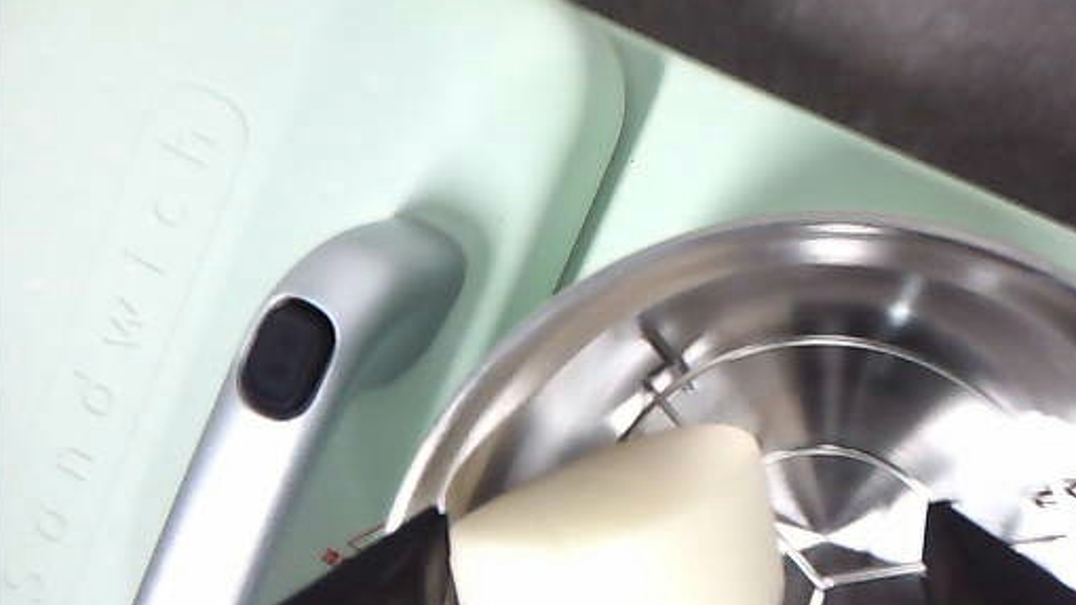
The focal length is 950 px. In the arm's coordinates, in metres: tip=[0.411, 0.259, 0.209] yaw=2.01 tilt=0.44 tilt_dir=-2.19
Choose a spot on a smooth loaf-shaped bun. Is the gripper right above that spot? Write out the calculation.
Smooth loaf-shaped bun: pixel (625, 576)
Spot straight below the gripper: (742, 482)
Error right in the image: about -0.016 m
Error up in the image: about -0.012 m
Image right, in the arm's axes = (cos(yaw), sin(yaw)) = (cos(2.01), sin(2.01)) = (-0.425, 0.905)
Image up, in the arm's axes = (-sin(yaw), cos(yaw)) = (-0.905, -0.425)
Move = error right * image right + error up * image up = -0.016 * (-0.425, 0.905) + (-0.012) * (-0.905, -0.425) = (0.018, -0.009) m
Goal = tip + move = (0.411, 0.259) + (0.018, -0.009) = (0.429, 0.250) m
Length of the move = sqrt(0.018^2 + (-0.009)^2) = 0.02012 m
Lined up (within 0.02 m)? 0.02012 >= 0.02, so no
